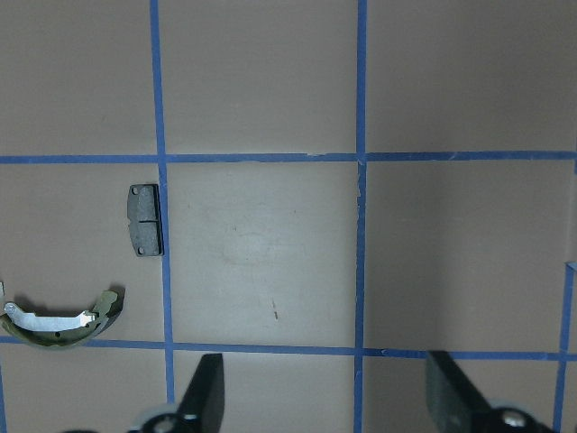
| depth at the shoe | 0.520 metres. |
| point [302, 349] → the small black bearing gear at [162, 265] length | Not in this picture. |
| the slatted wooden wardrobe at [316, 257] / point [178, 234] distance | Can't see any slatted wooden wardrobe. |
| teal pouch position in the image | No teal pouch in view. |
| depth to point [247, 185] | 0.501 metres. |
